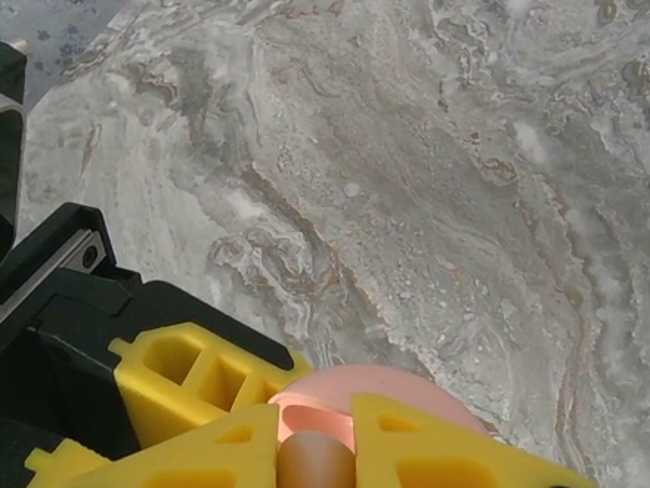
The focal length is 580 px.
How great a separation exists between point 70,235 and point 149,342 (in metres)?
0.044

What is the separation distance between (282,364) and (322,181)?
0.899 ft

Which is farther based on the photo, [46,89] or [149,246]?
[46,89]

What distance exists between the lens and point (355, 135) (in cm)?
40.0

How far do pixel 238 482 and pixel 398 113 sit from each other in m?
0.351

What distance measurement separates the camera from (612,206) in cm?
31.6

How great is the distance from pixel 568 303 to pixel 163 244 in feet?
0.914

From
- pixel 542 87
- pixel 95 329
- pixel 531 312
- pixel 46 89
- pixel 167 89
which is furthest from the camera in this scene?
pixel 46 89

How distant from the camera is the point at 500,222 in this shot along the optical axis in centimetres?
33.7

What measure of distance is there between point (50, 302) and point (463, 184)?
0.277m

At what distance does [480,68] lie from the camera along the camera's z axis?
38.0 cm

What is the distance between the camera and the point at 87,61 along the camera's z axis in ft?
1.832

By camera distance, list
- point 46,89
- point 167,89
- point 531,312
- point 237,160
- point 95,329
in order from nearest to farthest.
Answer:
point 95,329, point 531,312, point 237,160, point 167,89, point 46,89

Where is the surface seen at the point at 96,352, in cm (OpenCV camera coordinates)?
(-4.7, 2.2, 11.8)

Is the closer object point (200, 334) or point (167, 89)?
point (200, 334)

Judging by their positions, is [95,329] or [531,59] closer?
[95,329]

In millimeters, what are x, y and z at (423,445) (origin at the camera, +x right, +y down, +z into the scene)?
(12, 26, 75)

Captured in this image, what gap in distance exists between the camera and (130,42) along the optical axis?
0.543 metres

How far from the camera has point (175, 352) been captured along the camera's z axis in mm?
126

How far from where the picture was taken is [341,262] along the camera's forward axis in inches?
14.44

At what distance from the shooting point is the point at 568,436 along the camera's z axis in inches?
11.22

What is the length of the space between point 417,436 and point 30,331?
0.084m

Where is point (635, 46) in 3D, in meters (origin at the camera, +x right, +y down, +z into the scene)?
(0.187, -0.119, 0.344)
